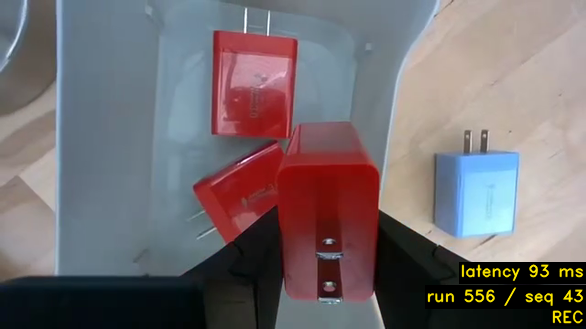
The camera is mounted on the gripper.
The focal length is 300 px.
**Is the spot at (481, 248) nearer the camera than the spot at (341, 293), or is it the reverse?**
The spot at (341, 293)

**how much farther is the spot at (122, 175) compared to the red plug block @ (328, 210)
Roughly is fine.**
7 centimetres

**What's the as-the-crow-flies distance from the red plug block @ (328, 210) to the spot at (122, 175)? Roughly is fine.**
12 centimetres

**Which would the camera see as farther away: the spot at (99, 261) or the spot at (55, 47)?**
The spot at (55, 47)

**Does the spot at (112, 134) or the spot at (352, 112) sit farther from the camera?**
The spot at (352, 112)

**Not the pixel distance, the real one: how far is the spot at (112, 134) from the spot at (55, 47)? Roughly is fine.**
7 centimetres

